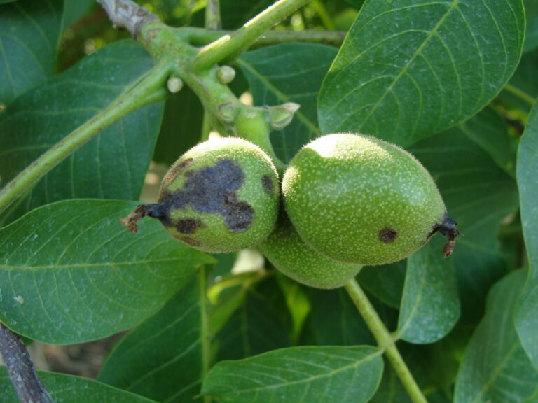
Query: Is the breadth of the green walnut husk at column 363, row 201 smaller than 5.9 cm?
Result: Yep.
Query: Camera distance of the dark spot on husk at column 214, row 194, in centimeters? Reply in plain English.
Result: The camera is separated from the dark spot on husk at column 214, row 194 by 21.0 cm.
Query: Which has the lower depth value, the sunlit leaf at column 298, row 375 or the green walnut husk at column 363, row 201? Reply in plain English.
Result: Measured from the camera, the closer of the sunlit leaf at column 298, row 375 and the green walnut husk at column 363, row 201 is the green walnut husk.
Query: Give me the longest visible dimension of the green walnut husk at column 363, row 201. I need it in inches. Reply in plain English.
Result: In the real world, the longest dimension of the green walnut husk at column 363, row 201 is about 1.7 in.
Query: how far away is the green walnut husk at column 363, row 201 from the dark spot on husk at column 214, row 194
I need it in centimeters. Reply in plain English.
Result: Measured in 3D, the distance from the dark spot on husk at column 214, row 194 to the green walnut husk at column 363, row 201 is 3.6 cm.
